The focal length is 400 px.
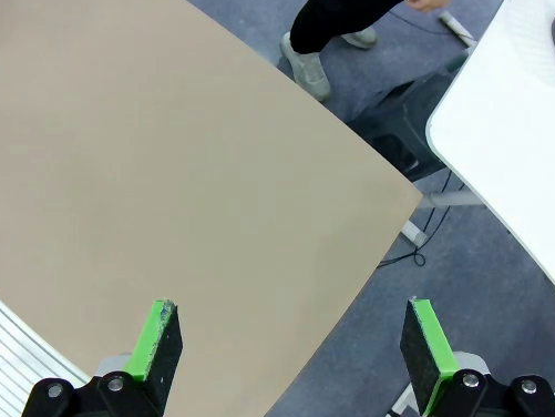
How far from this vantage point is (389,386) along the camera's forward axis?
1660 millimetres

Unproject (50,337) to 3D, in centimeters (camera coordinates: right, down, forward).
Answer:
(-37.6, 21.5, 56.8)

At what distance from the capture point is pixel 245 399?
0.626 meters

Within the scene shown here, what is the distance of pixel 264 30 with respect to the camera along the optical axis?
5.092 ft

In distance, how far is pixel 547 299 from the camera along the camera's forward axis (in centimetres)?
185.0

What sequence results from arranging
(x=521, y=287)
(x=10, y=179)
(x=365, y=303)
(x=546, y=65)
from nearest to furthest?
(x=10, y=179)
(x=546, y=65)
(x=365, y=303)
(x=521, y=287)

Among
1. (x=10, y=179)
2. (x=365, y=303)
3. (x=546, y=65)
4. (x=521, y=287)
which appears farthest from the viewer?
(x=521, y=287)

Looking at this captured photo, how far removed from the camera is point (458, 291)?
1729 mm

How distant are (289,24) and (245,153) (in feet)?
3.816

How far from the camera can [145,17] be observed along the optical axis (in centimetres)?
61.2

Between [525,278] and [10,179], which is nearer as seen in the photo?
[10,179]

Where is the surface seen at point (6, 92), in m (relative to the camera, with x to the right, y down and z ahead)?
(-0.470, -0.200, 0.562)

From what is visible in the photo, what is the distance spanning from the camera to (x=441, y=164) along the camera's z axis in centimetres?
126.5

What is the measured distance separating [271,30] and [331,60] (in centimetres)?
28.7

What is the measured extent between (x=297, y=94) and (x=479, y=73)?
16.20 inches

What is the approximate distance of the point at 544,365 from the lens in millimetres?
1849

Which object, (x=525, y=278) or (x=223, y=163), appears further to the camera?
(x=525, y=278)

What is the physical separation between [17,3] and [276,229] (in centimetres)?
64.1

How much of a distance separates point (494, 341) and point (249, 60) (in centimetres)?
186.3

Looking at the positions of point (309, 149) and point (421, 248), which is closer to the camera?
point (309, 149)

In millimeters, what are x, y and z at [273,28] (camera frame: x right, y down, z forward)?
(-18, -750, 1559)

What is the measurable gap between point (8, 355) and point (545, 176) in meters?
1.247

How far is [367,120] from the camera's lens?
140.9 cm
